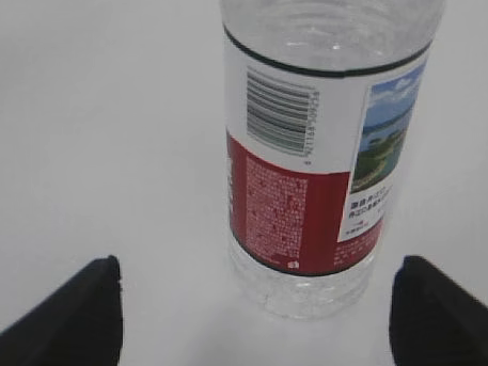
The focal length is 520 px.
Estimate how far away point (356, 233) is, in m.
0.191
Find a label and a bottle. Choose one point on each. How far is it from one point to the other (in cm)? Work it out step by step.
Label: at (316, 137), depth ≈ 15.7 cm
Bottle: at (331, 10), depth ≈ 13.8 cm
Difference across the image ≈ 3.2 cm
Depth difference = 15.7 − 13.8 = 1.9 cm
Distance = √(difference across the image² + depth difference²) = √(3.2² + 1.9²) = 3.7 cm
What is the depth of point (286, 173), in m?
0.170
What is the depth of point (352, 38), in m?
0.139
